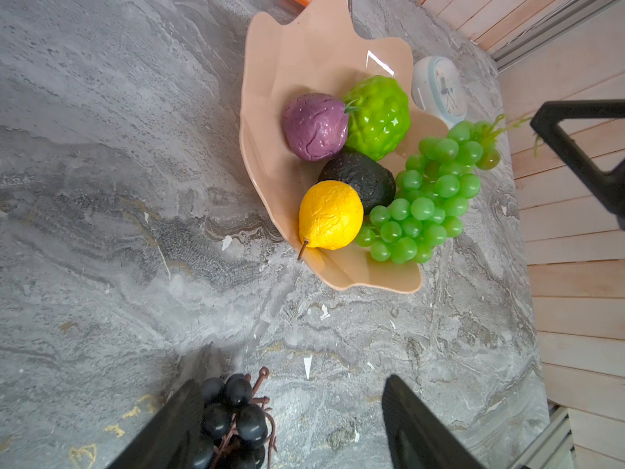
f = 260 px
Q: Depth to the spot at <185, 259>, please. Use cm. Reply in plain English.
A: 19.7 centimeters from the camera.
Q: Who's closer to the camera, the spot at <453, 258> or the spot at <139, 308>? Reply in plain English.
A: The spot at <139, 308>.
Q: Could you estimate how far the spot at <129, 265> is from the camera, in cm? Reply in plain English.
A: 17.5 centimeters from the camera.
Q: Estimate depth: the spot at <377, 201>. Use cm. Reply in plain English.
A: Somewhere near 24.9 centimeters.
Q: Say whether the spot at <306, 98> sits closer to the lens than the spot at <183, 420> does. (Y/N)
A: N.
